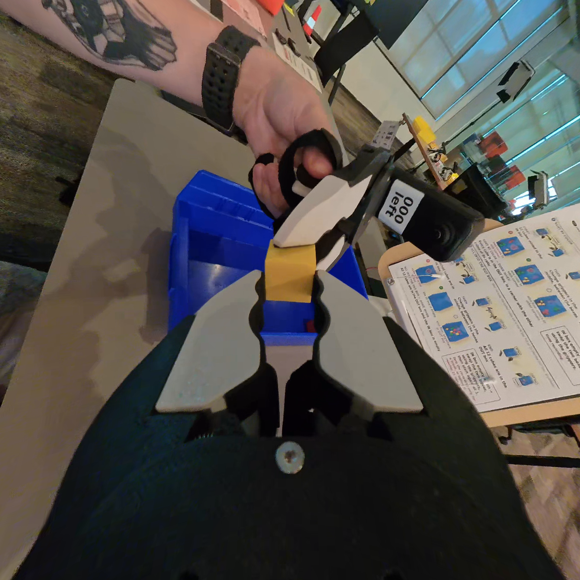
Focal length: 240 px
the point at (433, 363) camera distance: 3.0 in
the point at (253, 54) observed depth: 7.6 in
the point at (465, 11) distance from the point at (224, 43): 246.4 in
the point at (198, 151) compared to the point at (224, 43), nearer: The point at (224, 43)
